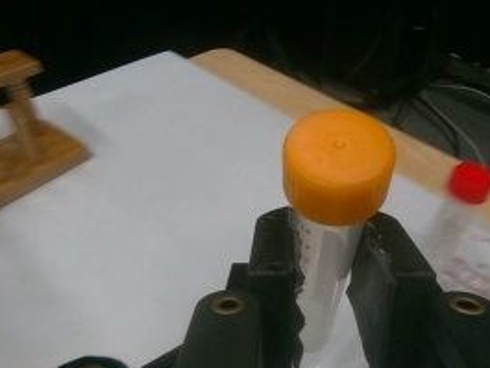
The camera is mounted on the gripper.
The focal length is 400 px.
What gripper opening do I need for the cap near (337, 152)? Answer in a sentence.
That'd be about 16 mm.

